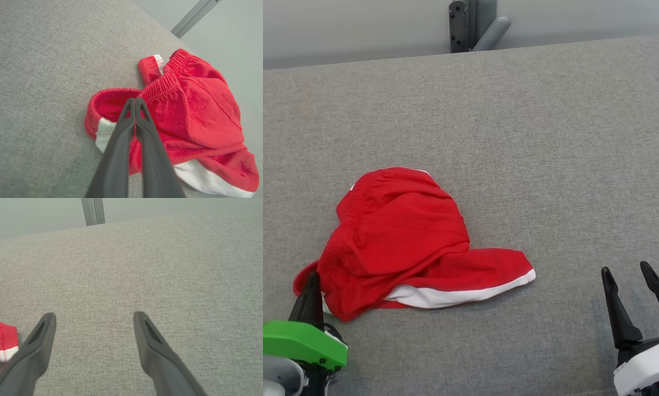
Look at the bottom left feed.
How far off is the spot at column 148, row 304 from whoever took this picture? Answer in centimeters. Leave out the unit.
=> 20.9
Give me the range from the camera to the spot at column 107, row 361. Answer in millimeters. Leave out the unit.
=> 162
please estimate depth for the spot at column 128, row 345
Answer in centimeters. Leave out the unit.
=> 17.4
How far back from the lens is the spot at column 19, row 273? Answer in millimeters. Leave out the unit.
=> 260
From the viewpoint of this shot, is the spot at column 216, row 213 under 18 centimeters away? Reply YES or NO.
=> NO
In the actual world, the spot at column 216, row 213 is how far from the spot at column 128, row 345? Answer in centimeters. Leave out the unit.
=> 31.5
